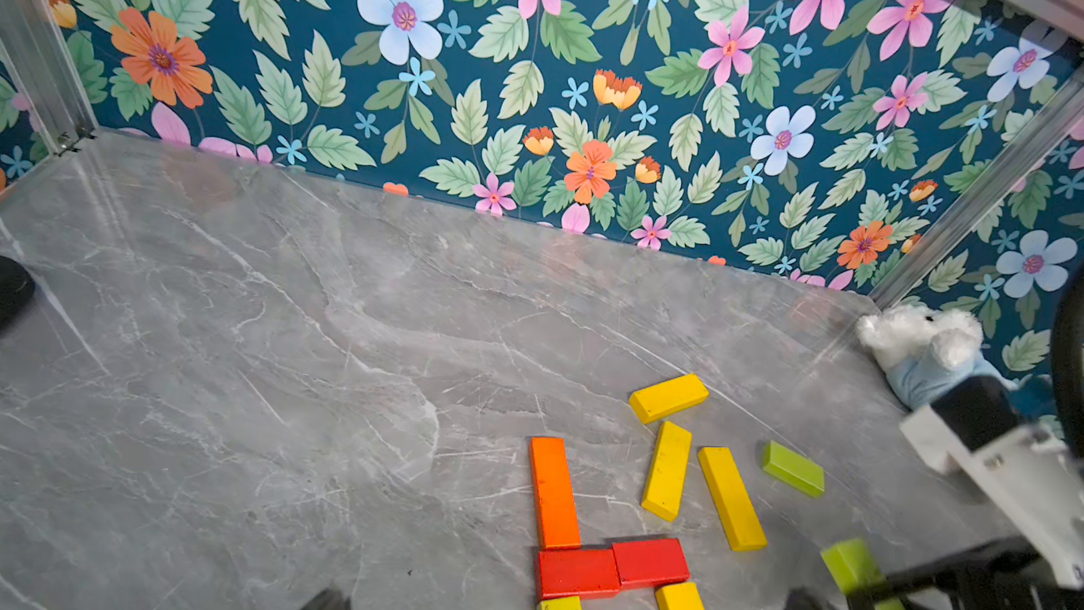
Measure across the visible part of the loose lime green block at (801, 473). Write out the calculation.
Physical size ≈ 7.0 cm
Endpoints: (763, 452), (825, 486)
Size in the image = √((825 - 763)² + (486 - 452)²) = 71 px
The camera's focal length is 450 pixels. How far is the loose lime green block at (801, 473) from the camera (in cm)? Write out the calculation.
Depth = focal length · physical size / size in the image = 450 · 7.0 / 71 = 44.4 cm
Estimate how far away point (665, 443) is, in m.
0.424
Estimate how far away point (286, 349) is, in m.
0.382
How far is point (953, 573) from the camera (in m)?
0.221
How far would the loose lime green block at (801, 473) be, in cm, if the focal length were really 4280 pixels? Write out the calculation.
Depth = focal length · physical size / size in the image = 4280 · 7.0 / 71 = 422.0 cm
